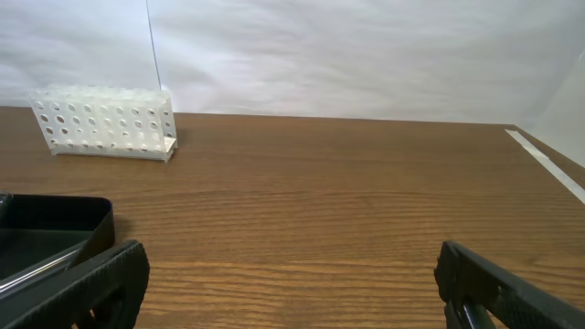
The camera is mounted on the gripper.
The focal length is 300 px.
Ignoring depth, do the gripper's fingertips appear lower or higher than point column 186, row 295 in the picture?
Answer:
Higher.
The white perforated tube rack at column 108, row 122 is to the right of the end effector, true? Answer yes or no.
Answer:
No.
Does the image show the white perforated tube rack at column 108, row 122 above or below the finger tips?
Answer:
Above.
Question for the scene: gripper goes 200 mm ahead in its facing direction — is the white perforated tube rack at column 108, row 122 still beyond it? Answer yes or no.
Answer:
Yes.
